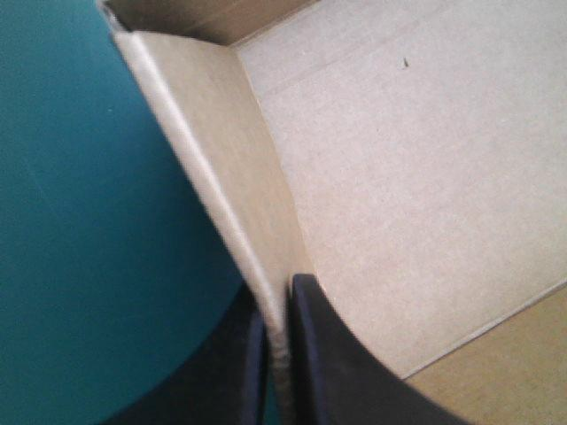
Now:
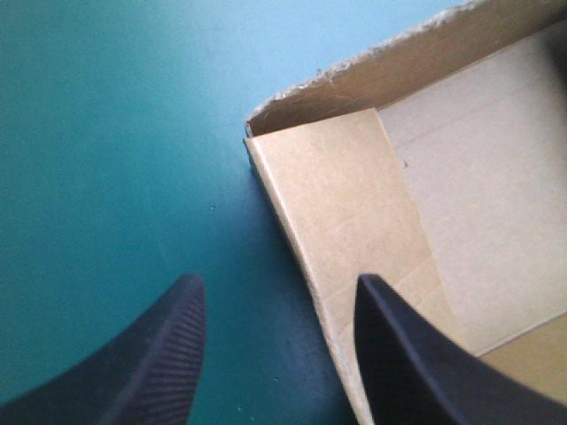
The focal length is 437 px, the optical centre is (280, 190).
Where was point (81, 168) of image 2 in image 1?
out of view
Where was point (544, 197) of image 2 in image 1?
out of view
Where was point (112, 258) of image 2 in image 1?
out of view
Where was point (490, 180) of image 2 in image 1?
[549, 44]
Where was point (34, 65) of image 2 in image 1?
out of view
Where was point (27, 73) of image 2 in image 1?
out of view
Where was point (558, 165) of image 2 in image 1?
out of view
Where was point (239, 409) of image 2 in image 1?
hidden
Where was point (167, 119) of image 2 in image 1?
out of view
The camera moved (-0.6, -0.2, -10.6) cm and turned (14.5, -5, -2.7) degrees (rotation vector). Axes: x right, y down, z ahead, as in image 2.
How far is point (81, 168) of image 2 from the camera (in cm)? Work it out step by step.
Same point in image 1: out of view, so can't triangulate
Depth: about 29.4 cm
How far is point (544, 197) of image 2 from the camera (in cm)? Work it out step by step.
Same point in image 1: out of view, so can't triangulate
Depth: about 29.7 cm
